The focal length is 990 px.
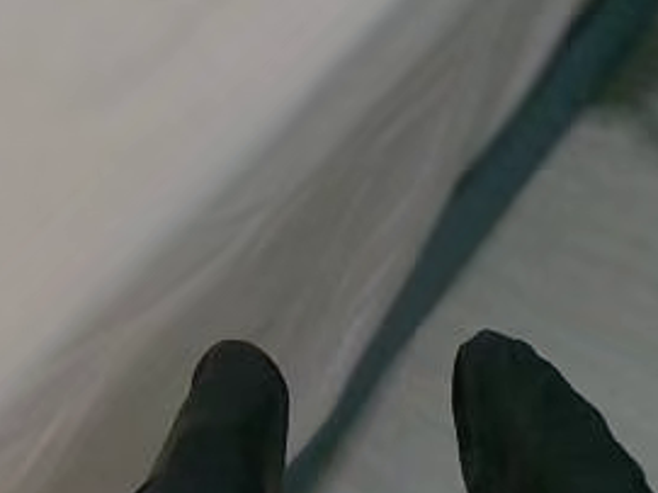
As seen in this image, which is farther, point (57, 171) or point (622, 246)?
point (622, 246)

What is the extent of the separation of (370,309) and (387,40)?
183 mm

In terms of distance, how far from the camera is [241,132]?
1.657 feet

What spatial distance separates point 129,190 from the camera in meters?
0.476

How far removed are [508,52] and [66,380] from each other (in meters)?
0.393

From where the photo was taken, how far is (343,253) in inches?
23.51

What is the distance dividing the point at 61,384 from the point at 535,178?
28.49 inches

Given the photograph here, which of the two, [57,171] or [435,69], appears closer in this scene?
[57,171]

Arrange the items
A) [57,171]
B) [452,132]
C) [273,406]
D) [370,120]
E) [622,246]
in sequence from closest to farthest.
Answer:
[273,406], [57,171], [370,120], [452,132], [622,246]

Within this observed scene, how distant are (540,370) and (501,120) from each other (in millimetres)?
623

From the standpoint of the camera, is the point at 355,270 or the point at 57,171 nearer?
the point at 57,171

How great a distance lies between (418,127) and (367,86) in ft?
0.233

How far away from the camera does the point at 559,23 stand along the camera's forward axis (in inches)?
29.19

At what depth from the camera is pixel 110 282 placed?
0.449m

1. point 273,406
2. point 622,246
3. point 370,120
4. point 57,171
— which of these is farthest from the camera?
point 622,246

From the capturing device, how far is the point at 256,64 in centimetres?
53.0

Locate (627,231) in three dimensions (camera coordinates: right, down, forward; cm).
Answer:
(29.5, -1.4, 100.6)

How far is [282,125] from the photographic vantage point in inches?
20.33

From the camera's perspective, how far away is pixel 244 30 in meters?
0.545

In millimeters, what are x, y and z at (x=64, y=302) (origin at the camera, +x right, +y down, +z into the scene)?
(-119, 25, 436)

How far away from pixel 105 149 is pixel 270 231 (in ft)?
0.315

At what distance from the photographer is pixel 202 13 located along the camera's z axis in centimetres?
55.3

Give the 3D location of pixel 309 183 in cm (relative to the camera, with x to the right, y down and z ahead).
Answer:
(-1.1, -3.4, 53.6)
